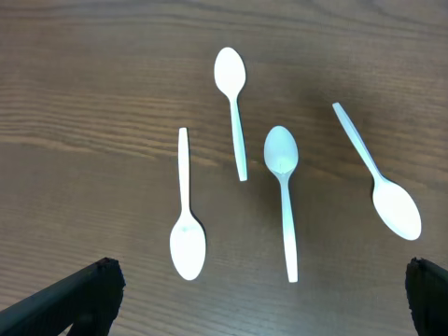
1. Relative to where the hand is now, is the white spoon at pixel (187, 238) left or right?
Left
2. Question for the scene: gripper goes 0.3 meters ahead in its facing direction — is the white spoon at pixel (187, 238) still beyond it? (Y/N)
N
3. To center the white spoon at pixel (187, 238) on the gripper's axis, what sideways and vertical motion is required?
Left by 0.076 meters / down by 0.133 meters
